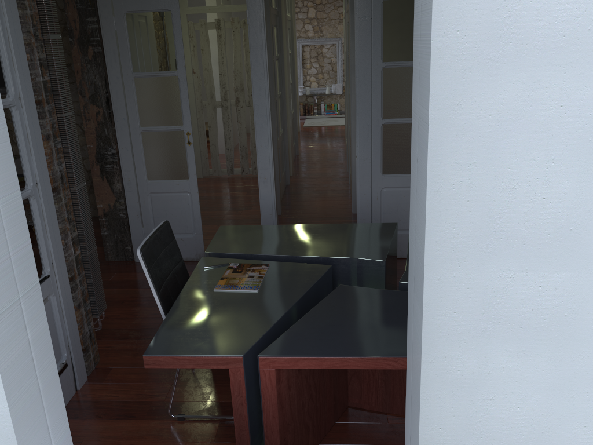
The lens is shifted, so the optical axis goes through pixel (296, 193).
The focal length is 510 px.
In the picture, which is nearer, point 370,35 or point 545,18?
point 545,18

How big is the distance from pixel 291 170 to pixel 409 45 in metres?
3.47

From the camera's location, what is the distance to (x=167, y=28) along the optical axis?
3.93m

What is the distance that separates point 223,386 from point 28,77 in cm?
188

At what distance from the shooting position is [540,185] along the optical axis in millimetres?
1169

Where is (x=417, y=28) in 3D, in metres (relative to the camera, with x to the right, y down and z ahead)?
(0.25, -0.34, 1.05)

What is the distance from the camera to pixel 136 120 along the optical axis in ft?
13.6

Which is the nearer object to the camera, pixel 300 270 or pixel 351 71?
pixel 300 270

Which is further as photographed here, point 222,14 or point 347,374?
point 222,14

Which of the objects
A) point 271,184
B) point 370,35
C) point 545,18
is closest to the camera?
point 545,18

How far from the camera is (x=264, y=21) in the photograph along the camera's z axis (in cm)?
387

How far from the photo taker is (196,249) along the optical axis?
175 inches

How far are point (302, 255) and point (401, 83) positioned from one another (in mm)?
1776

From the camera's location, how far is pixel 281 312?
227 centimetres

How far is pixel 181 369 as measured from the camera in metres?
2.99

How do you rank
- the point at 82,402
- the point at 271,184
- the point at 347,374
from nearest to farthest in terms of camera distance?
the point at 347,374 → the point at 82,402 → the point at 271,184

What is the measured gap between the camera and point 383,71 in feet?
12.8

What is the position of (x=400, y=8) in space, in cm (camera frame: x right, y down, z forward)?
(77, -136, 378)

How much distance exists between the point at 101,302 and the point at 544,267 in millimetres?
2600

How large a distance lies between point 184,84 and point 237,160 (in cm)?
419

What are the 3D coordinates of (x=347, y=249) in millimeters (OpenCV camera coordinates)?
(291, 316, 2912)

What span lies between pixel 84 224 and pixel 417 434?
7.52 ft

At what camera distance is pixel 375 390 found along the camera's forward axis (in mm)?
2547
